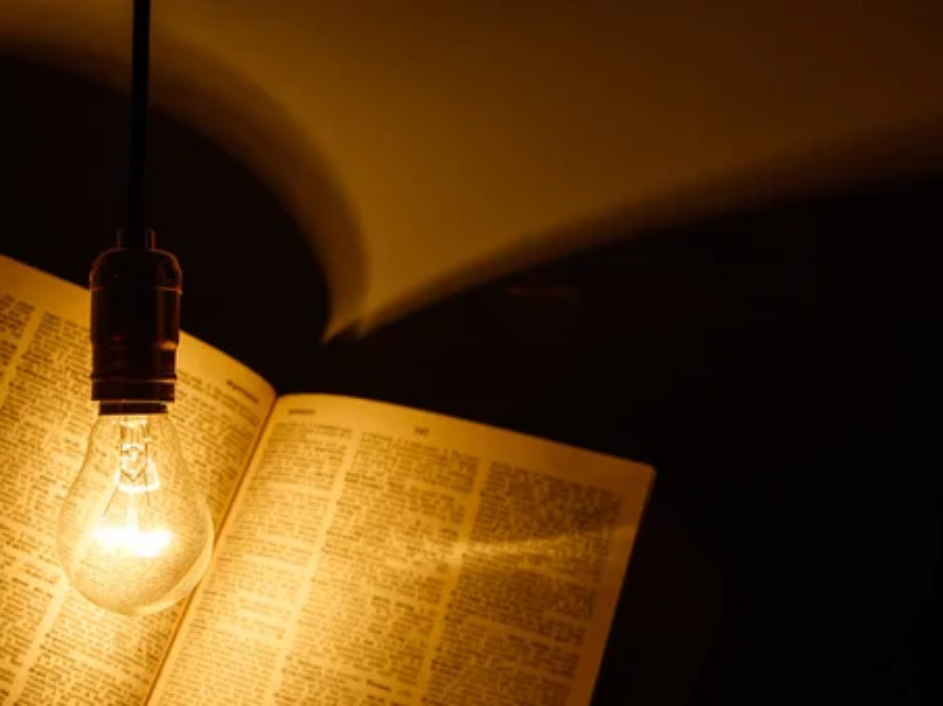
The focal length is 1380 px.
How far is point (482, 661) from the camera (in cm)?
59.3
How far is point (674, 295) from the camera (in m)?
0.634
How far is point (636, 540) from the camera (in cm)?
59.7
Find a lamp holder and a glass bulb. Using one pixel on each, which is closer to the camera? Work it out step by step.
Lamp holder: at (136, 329), depth ~ 49.9 cm
Glass bulb: at (133, 518), depth ~ 56.3 cm
Comparison: 49.9 < 56.3
Closer to the camera: lamp holder
